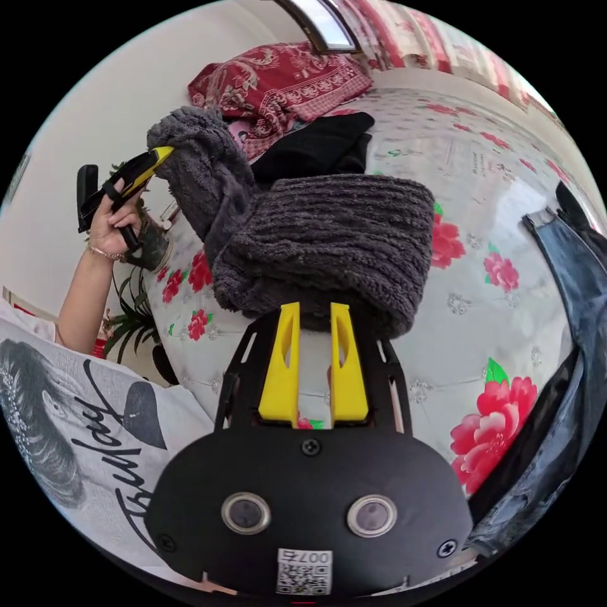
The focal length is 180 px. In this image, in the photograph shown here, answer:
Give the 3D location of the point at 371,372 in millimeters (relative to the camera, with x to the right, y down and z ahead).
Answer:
(29, 27, 73)

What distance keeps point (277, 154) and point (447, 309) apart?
0.508 meters

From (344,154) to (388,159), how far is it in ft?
0.396

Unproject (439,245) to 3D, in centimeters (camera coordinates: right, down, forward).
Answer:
(22.3, -11.0, 23.9)

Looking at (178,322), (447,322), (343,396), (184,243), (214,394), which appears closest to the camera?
(343,396)

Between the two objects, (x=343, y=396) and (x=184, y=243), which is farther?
(x=184, y=243)

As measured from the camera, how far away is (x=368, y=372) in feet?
0.239

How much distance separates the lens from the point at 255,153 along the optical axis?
0.638 metres

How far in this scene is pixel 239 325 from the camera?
0.340 meters

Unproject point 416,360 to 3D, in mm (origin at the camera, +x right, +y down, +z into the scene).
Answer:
(150, 65, 211)

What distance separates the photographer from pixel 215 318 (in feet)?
1.225

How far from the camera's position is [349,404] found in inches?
2.42

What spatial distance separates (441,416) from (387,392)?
0.695 ft

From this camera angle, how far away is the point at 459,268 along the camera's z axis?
0.709 ft

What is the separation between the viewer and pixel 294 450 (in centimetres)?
4.4

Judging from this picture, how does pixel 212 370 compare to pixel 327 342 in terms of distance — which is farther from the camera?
pixel 212 370

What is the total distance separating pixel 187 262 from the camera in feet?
1.703

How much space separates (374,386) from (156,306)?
2.444 ft

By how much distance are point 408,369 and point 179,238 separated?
91.5 cm

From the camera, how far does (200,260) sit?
18.95 inches

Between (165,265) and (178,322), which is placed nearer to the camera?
(178,322)

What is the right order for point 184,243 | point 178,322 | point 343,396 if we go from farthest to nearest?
point 184,243 > point 178,322 > point 343,396

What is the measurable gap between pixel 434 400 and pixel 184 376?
50.3cm
